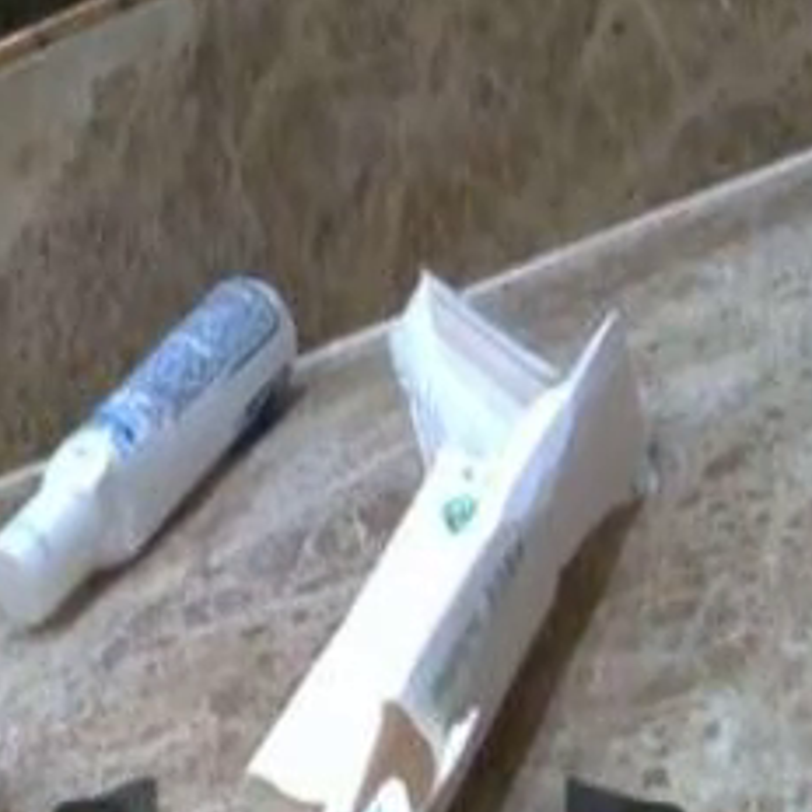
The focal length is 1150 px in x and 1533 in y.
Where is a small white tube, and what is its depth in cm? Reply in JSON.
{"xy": [113, 481], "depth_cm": 38.2}
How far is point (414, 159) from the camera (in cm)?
45.2
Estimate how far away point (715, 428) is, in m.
0.324
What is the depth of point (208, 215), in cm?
46.0
